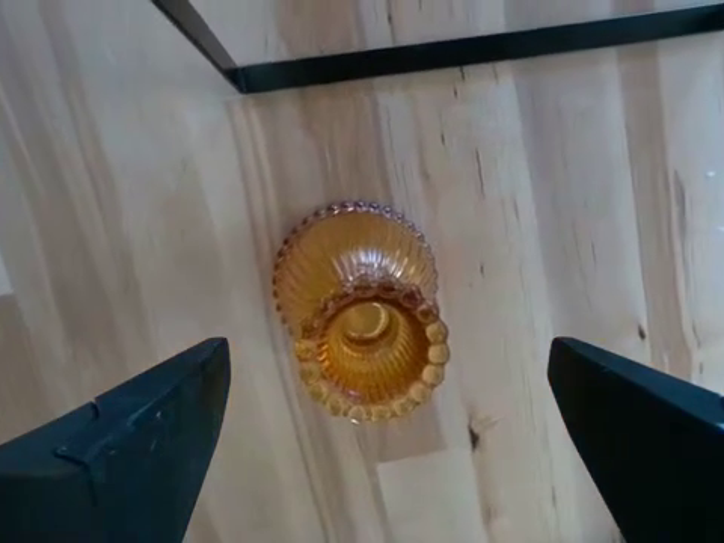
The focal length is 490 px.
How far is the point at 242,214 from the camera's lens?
19.6 cm

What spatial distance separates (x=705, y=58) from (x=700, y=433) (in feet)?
0.64

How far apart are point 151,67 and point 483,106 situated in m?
0.13

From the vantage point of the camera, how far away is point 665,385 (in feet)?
0.27

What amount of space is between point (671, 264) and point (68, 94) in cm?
25.7

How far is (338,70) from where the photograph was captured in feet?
0.62

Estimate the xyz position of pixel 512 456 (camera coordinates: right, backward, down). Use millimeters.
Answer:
(68, -222, 84)

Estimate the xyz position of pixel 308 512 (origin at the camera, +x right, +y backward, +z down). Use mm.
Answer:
(-24, -219, 109)

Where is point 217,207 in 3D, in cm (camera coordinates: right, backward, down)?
(-5.8, -19.4, -2.6)

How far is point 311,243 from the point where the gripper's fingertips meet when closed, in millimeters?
85

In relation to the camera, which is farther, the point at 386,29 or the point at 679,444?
the point at 386,29

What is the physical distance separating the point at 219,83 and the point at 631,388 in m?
0.17

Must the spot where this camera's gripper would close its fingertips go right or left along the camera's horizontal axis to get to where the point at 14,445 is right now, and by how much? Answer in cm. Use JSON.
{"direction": "left", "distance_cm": 5.2}

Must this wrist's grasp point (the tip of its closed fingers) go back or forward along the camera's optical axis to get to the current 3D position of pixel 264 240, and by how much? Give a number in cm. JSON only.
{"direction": "forward", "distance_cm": 8.9}

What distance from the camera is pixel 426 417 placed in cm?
21.6

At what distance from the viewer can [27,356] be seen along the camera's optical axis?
0.649ft

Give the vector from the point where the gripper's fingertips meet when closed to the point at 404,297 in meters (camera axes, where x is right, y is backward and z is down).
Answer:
(0.003, -0.017, -0.012)

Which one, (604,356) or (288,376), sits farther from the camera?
(288,376)

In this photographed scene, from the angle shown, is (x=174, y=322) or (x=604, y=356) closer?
(x=604, y=356)

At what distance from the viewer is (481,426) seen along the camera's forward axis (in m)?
0.22

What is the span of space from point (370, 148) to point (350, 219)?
0.103 ft

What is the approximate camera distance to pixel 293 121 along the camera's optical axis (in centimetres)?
19.1

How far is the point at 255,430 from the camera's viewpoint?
8.29 inches

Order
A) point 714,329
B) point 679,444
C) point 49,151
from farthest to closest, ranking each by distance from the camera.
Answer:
point 714,329 → point 49,151 → point 679,444

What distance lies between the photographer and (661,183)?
207mm

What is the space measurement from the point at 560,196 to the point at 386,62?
0.295ft

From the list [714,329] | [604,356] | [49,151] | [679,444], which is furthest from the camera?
[714,329]
